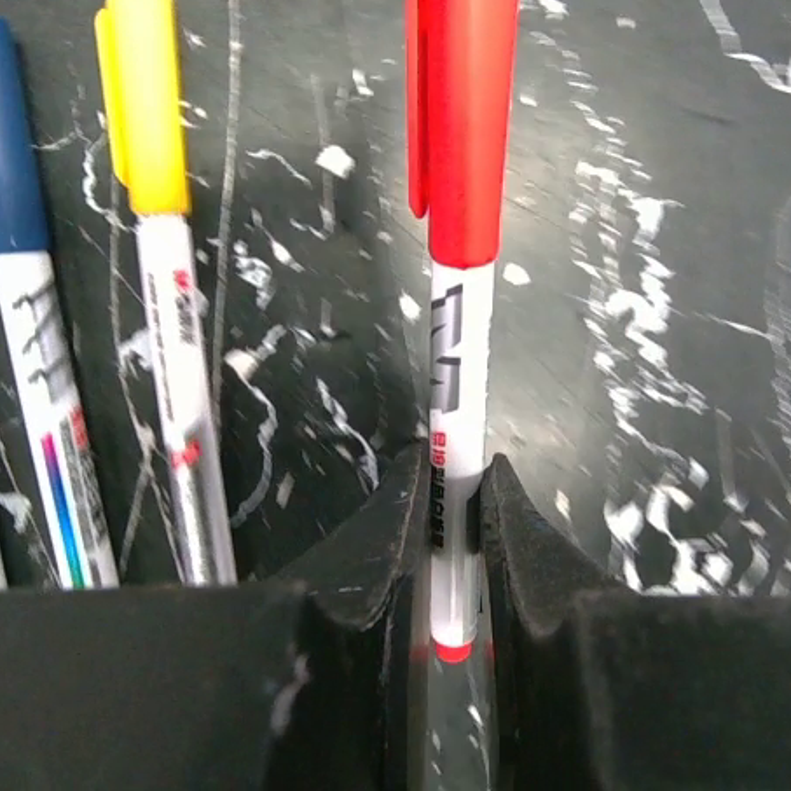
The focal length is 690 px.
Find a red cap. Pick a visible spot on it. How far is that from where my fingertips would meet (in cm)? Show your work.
Where the fingertips would meet: pixel (458, 463), depth ≈ 14.9 cm
Red cap: pixel (461, 9), depth ≈ 8.3 cm
Ahead = object depth - fingertip depth = 8.3 - 14.9 = -6.6 cm
Right of the fingertips ≈ 0.1 cm
Down from the fingertips ≈ -6.4 cm
Total distance = √(ahead² + right² + down²) = √((-6.6)² + 0.1² + (-6.4)²) = 9.2 cm
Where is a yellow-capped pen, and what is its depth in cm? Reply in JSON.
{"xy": [135, 27], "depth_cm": 12.7}
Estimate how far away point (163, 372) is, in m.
0.141
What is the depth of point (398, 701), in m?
0.079
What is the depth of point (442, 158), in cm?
9.6
